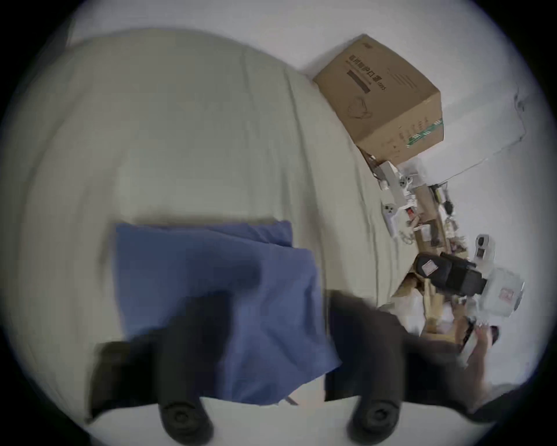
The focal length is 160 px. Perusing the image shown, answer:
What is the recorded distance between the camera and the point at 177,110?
7.08 inches

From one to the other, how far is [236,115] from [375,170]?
2.218ft

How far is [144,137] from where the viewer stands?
144 mm

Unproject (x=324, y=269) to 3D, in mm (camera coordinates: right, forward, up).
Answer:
(71, 246, -71)

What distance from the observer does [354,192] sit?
40.9 cm

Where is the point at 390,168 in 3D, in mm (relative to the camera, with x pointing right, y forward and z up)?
(632, 766, 314)

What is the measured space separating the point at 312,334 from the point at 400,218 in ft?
2.692

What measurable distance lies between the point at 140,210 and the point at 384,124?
81.3 cm

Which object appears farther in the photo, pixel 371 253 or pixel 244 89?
pixel 371 253

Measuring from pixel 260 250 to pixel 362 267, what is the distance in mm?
280

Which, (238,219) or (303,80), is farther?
(303,80)

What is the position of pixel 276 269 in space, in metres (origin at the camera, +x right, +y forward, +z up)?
(-0.002, 0.129, -0.037)

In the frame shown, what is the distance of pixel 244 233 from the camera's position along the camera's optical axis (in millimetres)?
162

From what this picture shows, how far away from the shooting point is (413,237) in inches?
30.80

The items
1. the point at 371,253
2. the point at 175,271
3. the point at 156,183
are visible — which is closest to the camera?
the point at 175,271

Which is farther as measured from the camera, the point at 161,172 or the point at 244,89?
the point at 244,89

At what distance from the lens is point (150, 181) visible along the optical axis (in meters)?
0.140

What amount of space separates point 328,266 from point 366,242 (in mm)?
175

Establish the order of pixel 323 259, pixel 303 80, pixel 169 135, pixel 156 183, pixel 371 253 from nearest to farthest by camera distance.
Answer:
pixel 156 183, pixel 169 135, pixel 323 259, pixel 371 253, pixel 303 80

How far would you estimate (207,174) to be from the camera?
0.185 m

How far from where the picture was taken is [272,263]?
0.129 meters

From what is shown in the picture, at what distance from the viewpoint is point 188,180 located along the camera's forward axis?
0.168 meters

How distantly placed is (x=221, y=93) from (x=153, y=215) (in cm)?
27.4
